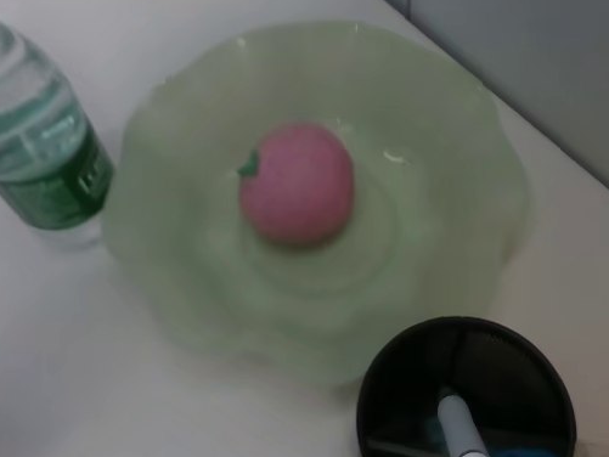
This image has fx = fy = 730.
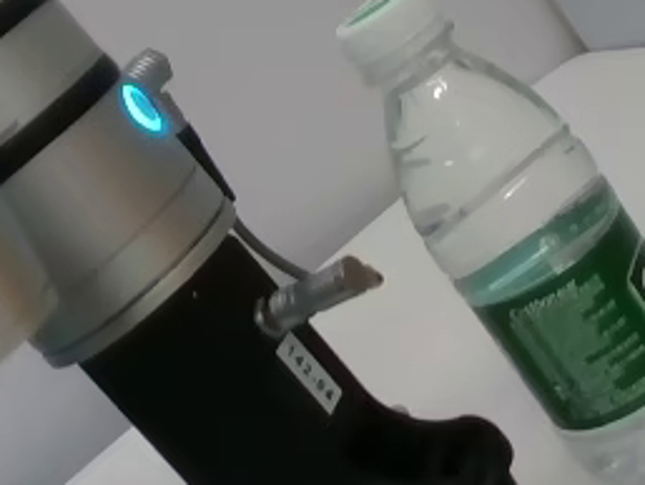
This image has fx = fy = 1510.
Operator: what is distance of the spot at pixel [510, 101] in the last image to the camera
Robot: 466 millimeters
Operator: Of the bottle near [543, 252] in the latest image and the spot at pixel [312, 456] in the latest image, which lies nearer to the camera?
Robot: the spot at pixel [312, 456] in the latest image
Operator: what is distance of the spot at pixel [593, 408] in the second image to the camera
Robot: 479 millimeters
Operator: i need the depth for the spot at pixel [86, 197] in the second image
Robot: 339 millimeters
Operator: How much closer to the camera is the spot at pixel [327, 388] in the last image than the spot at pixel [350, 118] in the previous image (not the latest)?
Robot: 81 millimeters
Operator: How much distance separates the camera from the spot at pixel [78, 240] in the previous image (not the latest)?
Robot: 429 millimeters
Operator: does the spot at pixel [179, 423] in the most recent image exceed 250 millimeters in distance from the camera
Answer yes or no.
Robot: yes
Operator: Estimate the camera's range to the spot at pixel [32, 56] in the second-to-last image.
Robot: 336 millimeters
